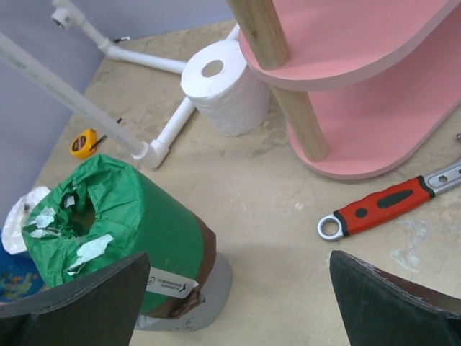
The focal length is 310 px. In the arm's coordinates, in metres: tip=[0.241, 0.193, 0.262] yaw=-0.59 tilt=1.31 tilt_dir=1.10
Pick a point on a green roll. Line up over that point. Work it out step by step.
Green roll: pixel (107, 208)
Spot straight below the gripper: (337, 317)
Offset right in the picture ≈ -0.116 m
Offset up in the picture ≈ 0.057 m
Picture right, in the arm's axes = (cos(yaw), sin(yaw)) = (cos(-0.59), sin(-0.59)) = (0.831, -0.556)
Picture up, in the arm's axes = (-sin(yaw), cos(yaw)) = (0.556, 0.831)
Move = offset right × picture right + offset up × picture up = -0.116 × (0.831, -0.556) + 0.057 × (0.556, 0.831) = (-0.065, 0.112) m
Target = tip + move = (0.241, 0.193) + (-0.065, 0.112) = (0.176, 0.305) m
Distance to move = √((-0.065)² + 0.112²) = 0.129 m
Lined up before moving (within 0.02 m)? 0.129 ≥ 0.02, so no
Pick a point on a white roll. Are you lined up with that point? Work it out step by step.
White roll: pixel (228, 95)
Spot straight below the gripper: (337, 317)
Offset right in the picture ≈ -0.083 m
Offset up in the picture ≈ 0.280 m
Picture right, in the arm's axes = (cos(yaw), sin(yaw)) = (cos(-0.59), sin(-0.59)) = (0.831, -0.556)
Picture up, in the arm's axes = (-sin(yaw), cos(yaw)) = (0.556, 0.831)
Move = offset right × picture right + offset up × picture up = -0.083 × (0.831, -0.556) + 0.280 × (0.556, 0.831) = (0.087, 0.279) m
Target = tip + move = (0.241, 0.193) + (0.087, 0.279) = (0.328, 0.472) m
Distance to move = √(0.087² + 0.279²) = 0.292 m
Lined up (within 0.02 m)? 0.292 ≥ 0.02, so no
